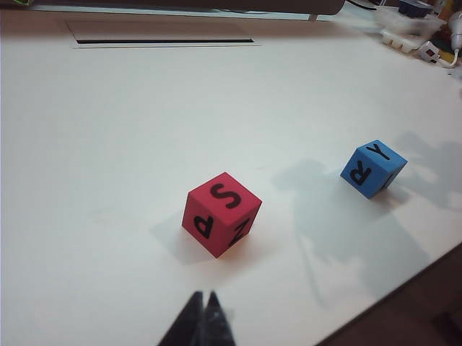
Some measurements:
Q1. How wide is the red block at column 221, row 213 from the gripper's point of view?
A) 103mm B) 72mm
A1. B) 72mm

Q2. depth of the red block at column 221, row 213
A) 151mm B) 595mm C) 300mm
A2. C) 300mm

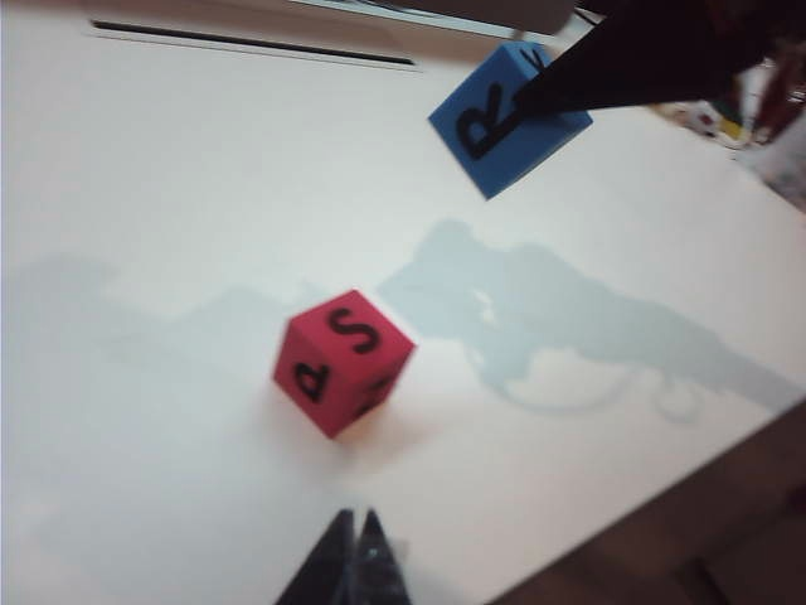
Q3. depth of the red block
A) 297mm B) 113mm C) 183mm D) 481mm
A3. A) 297mm

